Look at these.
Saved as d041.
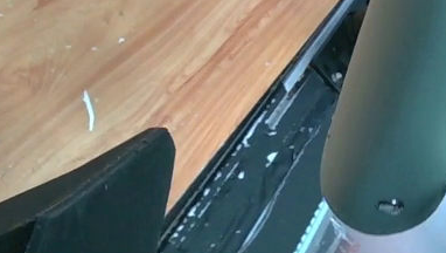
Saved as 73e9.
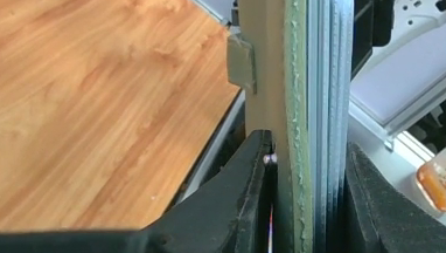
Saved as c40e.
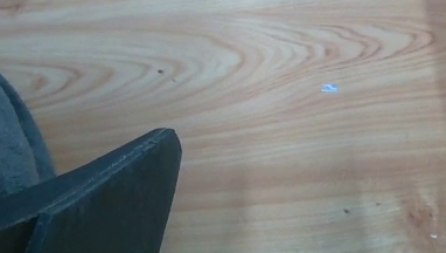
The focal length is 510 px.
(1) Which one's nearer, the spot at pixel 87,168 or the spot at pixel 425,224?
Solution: The spot at pixel 87,168
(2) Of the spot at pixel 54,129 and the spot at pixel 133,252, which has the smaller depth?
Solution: The spot at pixel 133,252
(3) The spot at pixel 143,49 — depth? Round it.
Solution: 27 centimetres
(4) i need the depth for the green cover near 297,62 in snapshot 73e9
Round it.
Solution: 10 centimetres
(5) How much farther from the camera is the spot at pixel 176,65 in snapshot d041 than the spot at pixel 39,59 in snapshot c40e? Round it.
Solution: 22 centimetres
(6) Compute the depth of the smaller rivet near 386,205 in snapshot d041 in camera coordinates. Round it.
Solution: 11 centimetres
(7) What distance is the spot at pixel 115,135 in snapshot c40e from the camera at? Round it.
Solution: 25 centimetres
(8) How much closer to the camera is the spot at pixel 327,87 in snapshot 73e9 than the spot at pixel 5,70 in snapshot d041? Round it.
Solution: 31 centimetres
